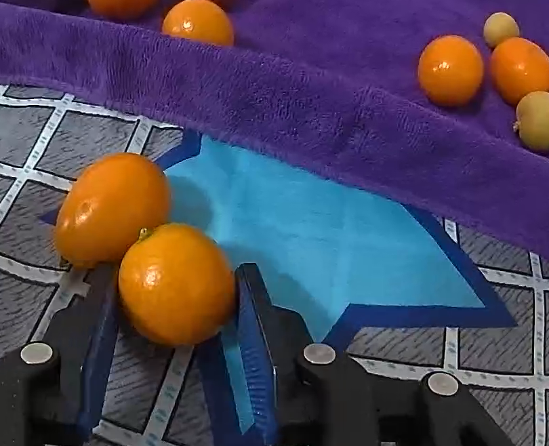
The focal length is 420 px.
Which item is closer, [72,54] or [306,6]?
[72,54]

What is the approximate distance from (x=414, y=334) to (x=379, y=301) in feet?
0.054

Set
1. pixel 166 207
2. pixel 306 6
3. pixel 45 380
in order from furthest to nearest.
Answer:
pixel 306 6 > pixel 166 207 > pixel 45 380

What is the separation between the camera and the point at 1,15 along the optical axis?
0.144 metres

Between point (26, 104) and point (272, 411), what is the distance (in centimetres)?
17.0

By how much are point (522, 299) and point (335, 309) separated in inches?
3.06

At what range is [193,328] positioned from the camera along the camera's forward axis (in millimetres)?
107

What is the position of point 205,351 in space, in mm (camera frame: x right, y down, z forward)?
(-19, 39, 120)

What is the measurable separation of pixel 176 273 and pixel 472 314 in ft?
0.339

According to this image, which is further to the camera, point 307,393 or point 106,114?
point 106,114

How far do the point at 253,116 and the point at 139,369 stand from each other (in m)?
0.094

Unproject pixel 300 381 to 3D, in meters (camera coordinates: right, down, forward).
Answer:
(0.006, 0.032, 0.081)

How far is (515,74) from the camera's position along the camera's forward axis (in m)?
0.175

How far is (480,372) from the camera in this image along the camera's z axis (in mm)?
124

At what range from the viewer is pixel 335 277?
13.8 cm

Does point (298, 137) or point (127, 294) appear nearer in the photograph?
point (127, 294)

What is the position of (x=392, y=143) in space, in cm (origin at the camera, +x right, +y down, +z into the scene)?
(4.2, -2.6, 13.9)

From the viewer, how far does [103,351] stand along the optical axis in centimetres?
8.4

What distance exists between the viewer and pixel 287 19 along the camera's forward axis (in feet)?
0.672

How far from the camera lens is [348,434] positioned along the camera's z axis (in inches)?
2.54

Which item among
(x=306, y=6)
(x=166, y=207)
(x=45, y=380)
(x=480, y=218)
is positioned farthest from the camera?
(x=306, y=6)

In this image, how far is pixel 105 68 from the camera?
5.88 inches

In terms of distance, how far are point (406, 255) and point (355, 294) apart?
25 mm
